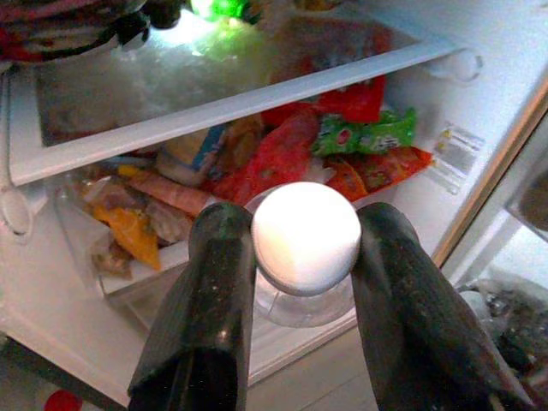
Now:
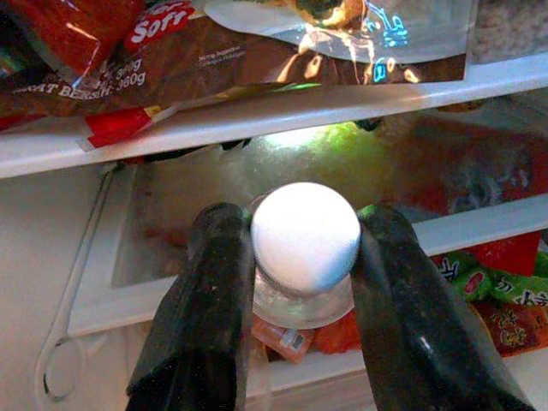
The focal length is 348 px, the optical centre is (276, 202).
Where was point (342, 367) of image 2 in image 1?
hidden
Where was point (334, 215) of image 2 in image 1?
moved
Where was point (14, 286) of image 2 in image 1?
out of view
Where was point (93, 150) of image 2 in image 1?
out of view
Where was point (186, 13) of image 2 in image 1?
out of view
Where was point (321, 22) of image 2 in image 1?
out of view
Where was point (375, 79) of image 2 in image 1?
out of view
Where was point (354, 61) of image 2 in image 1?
out of view
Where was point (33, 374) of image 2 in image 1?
out of view
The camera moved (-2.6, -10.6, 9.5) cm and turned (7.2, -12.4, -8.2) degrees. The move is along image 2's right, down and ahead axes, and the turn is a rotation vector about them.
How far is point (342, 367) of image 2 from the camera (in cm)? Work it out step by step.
Match in image 1: hidden, so can't triangulate
Depth by eye ≈ 44.4 cm
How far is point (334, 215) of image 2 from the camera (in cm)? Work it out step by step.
Match in image 1: it moved, so can't triangulate
Depth by eye ≈ 8.8 cm
